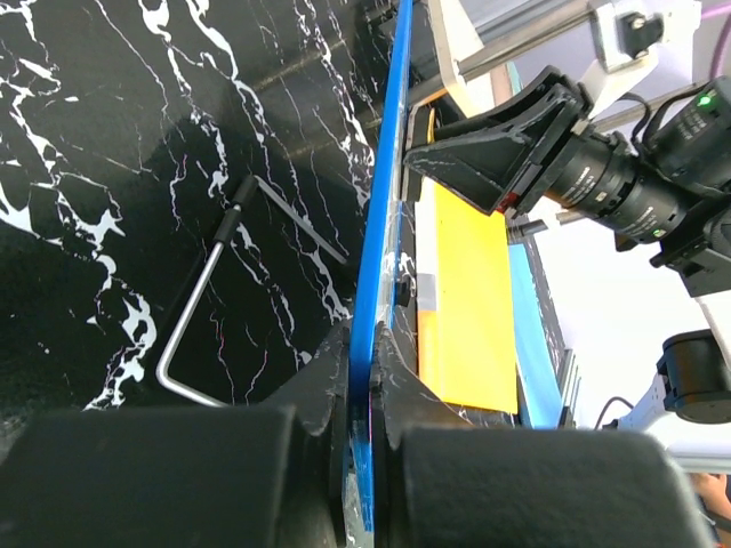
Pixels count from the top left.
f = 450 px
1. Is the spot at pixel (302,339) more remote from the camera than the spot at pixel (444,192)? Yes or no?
no
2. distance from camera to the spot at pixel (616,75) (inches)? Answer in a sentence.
From the lens, the spot at pixel (616,75) is about 11.0 in away.
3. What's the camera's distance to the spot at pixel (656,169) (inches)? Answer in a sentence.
In this image, the depth of the spot at pixel (656,169) is roughly 12.5 in.
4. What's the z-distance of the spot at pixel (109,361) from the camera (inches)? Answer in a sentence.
The scene depth at the spot at pixel (109,361) is 8.1 in.
